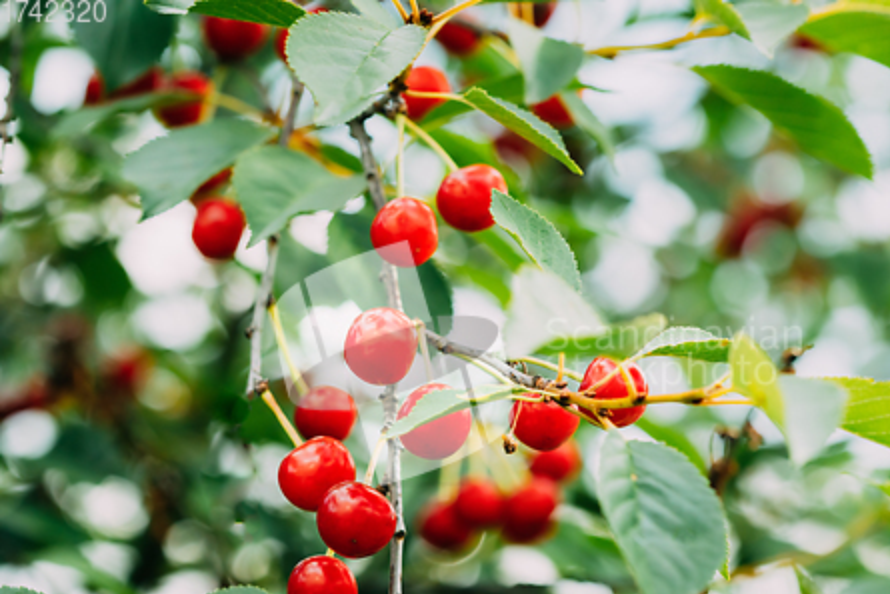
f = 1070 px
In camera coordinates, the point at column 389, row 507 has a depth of 25.1 centimeters.
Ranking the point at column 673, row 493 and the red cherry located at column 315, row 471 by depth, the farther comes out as the red cherry located at column 315, row 471.
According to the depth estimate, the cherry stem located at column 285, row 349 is 29.0 centimeters from the camera.
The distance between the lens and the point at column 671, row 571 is 20.9 centimeters.
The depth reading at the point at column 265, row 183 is 31.1 centimeters.
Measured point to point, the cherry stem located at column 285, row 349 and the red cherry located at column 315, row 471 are 4.3 centimeters apart.
